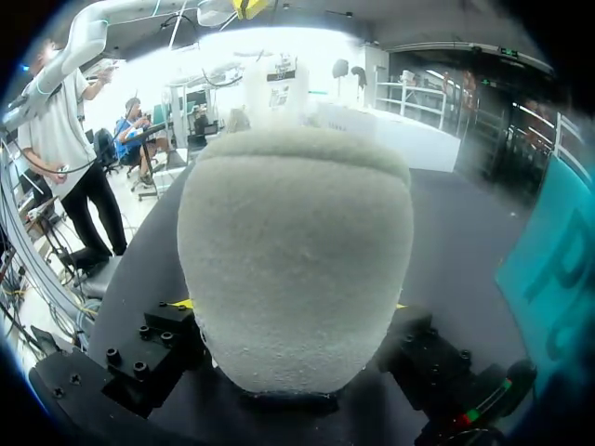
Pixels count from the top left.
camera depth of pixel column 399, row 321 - 0.06 m
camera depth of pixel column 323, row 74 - 3.33 m
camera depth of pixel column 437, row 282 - 0.14 m
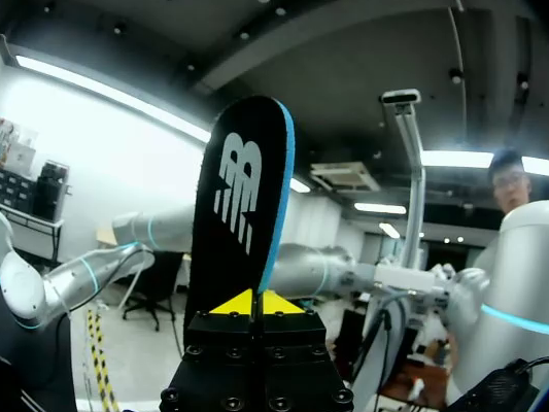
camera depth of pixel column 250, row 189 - 0.14 m
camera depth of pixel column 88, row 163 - 2.01 m
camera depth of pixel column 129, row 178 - 2.48 m
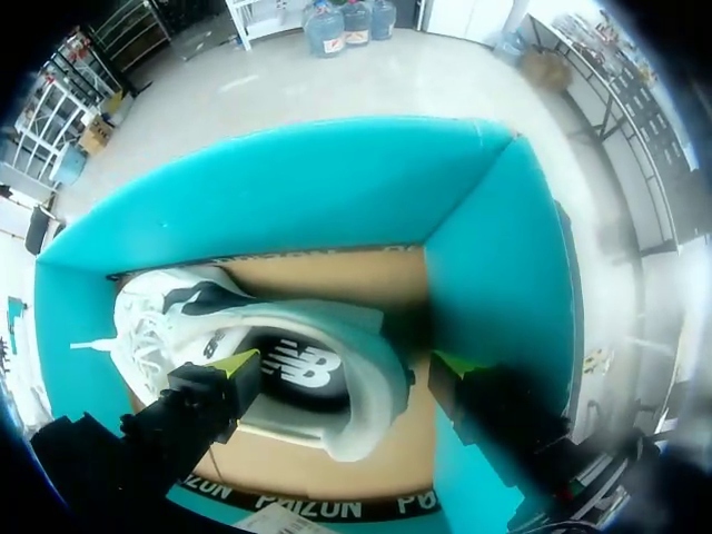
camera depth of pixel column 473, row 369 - 0.08 m
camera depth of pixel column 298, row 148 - 0.07 m
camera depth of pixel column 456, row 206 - 0.12 m
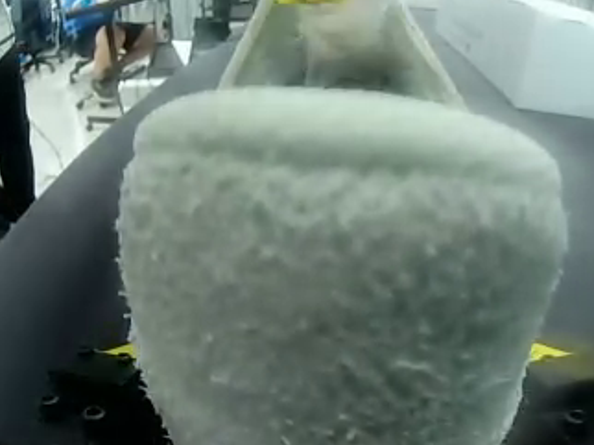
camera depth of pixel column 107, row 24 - 1.93 m
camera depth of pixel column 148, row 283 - 0.05 m
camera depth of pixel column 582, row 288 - 0.15 m
